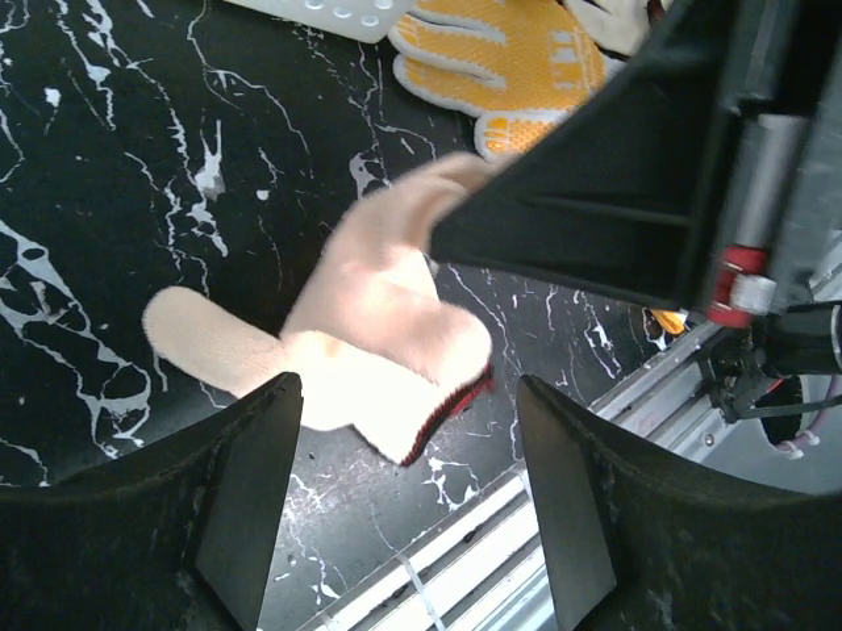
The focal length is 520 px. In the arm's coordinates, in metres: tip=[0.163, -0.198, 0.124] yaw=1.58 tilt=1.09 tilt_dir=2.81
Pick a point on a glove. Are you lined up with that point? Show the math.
Glove: pixel (419, 362)
Going straight down, the gripper lands at: (282, 384)
Gap right in the image ≈ 0.019 m
Gap up in the image ≈ 0.008 m
Image right, in the arm's axes = (cos(yaw), sin(yaw)) = (cos(1.58), sin(1.58)) = (-0.009, 1.000)
Image up, in the arm's axes = (-sin(yaw), cos(yaw)) = (-1.000, -0.009)
Move = gap right × image right + gap up × image up = 0.019 × (-0.009, 1.000) + 0.008 × (-1.000, -0.009) = (-0.008, 0.019) m
Target = tip + move = (0.163, -0.198) + (-0.008, 0.019) = (0.155, -0.179) m
Distance to move = √((-0.008)² + 0.019²) = 0.021 m
Lined up (within 0.02 m)? 0.021 ≥ 0.02, so no
